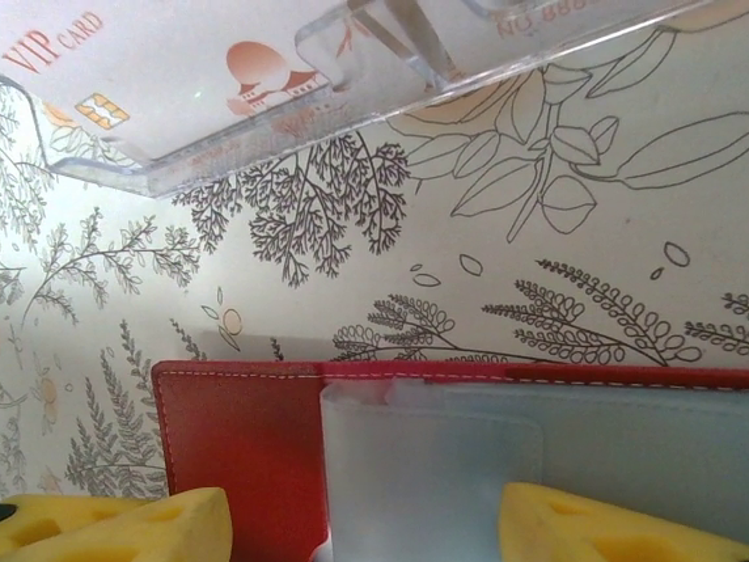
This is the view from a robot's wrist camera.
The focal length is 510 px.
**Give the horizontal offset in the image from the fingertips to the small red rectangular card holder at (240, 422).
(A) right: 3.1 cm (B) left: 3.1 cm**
(B)

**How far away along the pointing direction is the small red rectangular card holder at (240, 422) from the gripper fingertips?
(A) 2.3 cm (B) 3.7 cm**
(B)

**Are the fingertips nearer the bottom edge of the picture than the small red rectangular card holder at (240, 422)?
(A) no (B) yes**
(B)

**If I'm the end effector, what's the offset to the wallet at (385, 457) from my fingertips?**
Right: 0.4 cm, then up: 0.2 cm, then forward: 1.2 cm.

